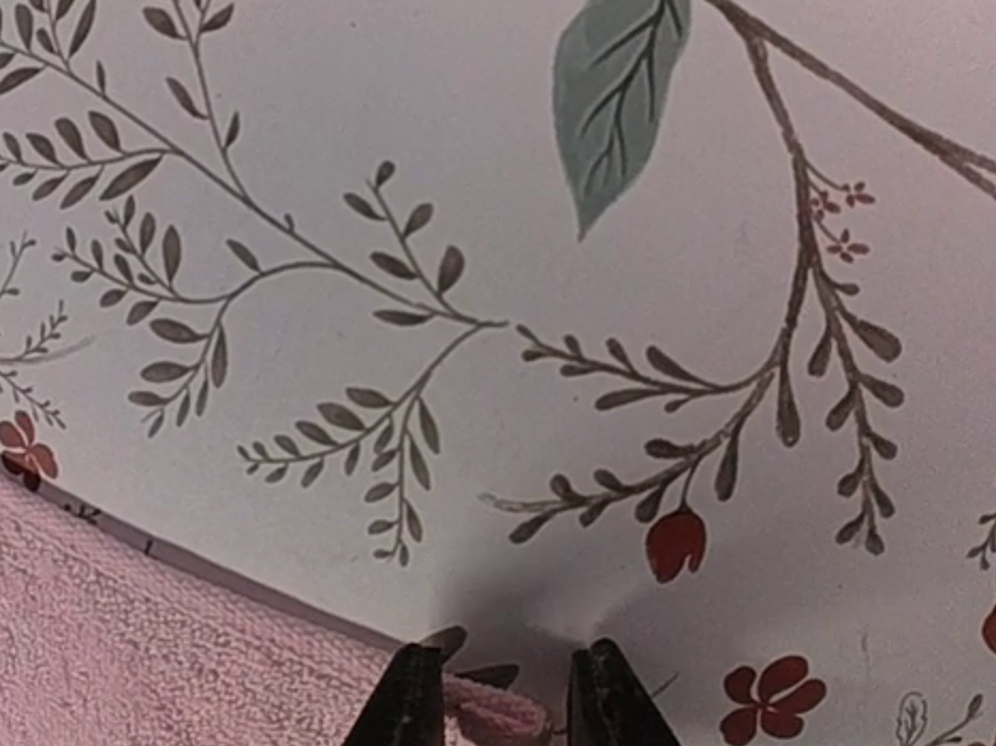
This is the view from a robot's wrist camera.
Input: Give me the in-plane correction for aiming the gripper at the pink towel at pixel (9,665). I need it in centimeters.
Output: left 10.3 cm and down 3.2 cm
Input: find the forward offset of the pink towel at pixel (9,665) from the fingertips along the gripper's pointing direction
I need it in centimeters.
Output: 1.0 cm
